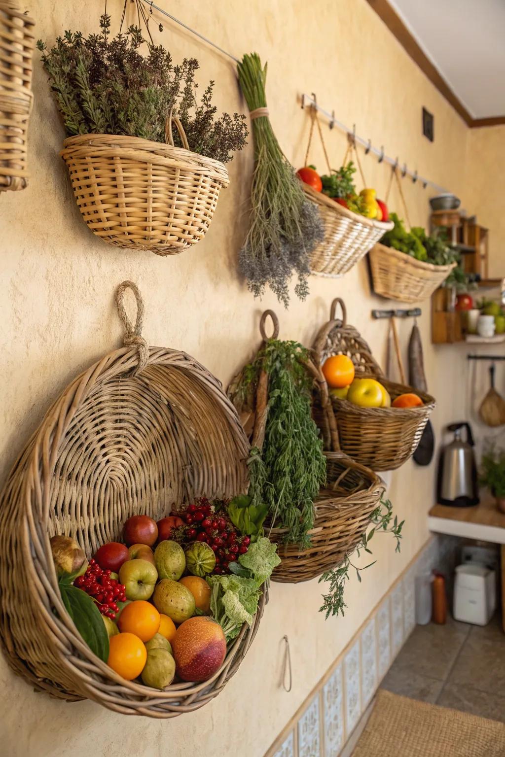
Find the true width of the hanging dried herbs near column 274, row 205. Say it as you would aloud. Fifteen centimetres
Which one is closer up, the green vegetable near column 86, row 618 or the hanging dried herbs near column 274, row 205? The green vegetable
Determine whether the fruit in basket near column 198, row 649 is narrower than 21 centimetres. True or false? True
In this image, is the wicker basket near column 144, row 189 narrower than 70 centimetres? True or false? True
